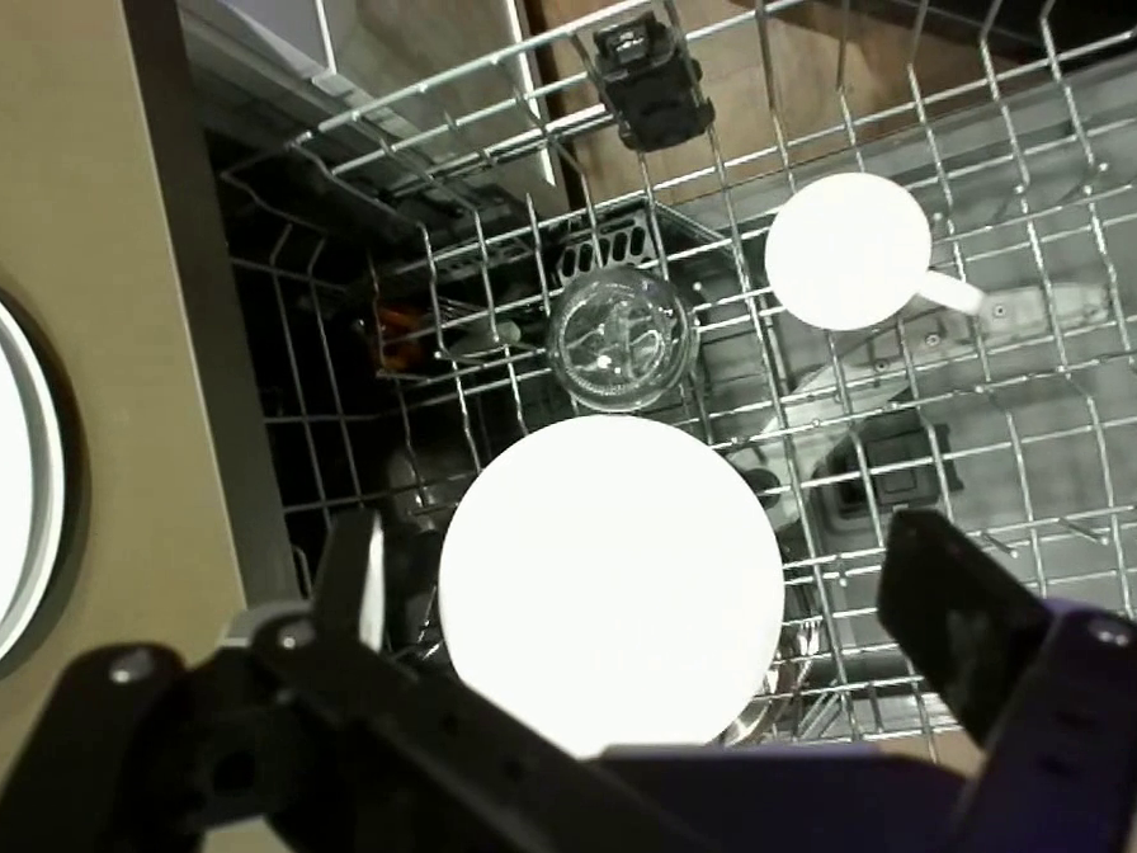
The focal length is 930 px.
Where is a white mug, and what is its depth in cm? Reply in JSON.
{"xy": [849, 251], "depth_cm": 49.5}
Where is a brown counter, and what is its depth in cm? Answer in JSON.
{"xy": [155, 419], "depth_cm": 38.4}
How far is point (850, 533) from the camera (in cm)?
61.3
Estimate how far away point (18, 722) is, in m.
0.422
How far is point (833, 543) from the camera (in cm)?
61.7
